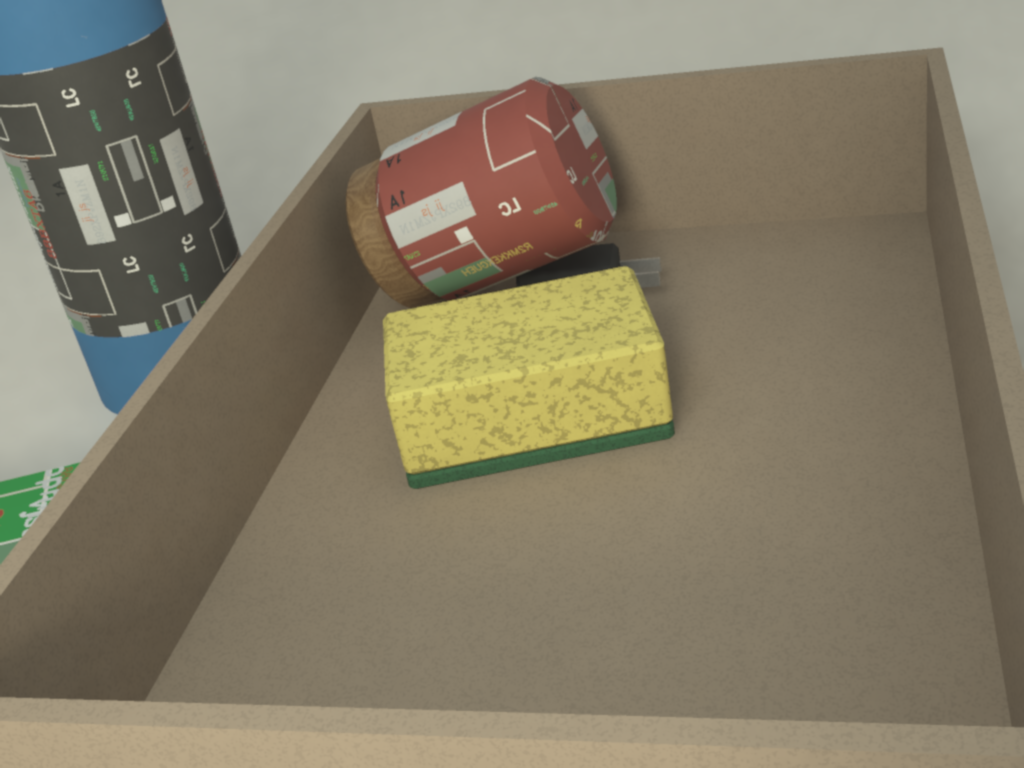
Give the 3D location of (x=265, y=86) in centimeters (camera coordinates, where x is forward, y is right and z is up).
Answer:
(90.3, -17.4, 20.9)

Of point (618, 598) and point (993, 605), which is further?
point (618, 598)

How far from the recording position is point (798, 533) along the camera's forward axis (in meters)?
0.40

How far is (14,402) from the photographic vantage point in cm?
56.9

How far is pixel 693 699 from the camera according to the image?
13.85 inches

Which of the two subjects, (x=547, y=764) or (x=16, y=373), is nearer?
(x=547, y=764)

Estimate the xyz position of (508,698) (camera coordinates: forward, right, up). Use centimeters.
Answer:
(36.4, -0.1, -8.9)

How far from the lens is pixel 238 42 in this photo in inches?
39.91

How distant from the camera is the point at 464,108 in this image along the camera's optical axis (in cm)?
58.6

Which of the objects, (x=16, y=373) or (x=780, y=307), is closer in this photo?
(x=780, y=307)

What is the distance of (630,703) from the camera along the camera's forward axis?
35.5 centimetres

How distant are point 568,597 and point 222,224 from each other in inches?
9.02

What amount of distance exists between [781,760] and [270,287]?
0.982 ft

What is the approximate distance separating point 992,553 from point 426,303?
266 mm

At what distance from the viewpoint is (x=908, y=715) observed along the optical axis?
335 millimetres

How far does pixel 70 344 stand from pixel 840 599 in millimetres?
394

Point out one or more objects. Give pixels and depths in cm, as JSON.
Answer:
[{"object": "jar", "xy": [482, 196], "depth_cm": 49.5}]

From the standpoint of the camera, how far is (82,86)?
1.518ft
